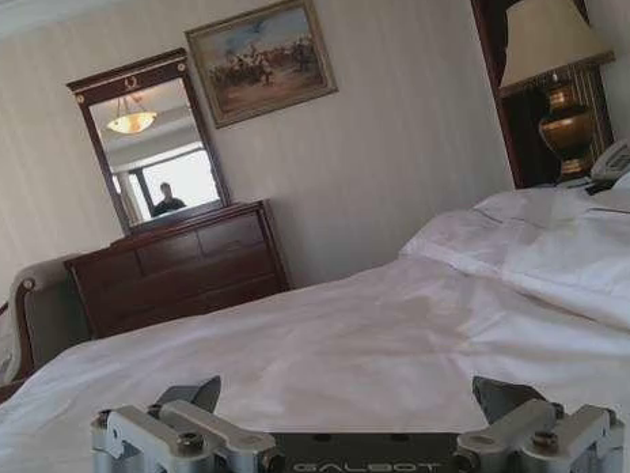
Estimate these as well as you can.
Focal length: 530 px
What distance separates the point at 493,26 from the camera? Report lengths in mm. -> around 3145 mm
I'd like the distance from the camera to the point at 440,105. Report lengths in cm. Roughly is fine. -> around 335 cm
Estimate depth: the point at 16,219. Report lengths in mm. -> around 3372 mm
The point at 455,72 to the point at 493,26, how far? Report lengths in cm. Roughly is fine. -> around 33 cm
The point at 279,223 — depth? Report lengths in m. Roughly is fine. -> around 3.41 m
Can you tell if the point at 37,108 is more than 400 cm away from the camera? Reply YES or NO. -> NO
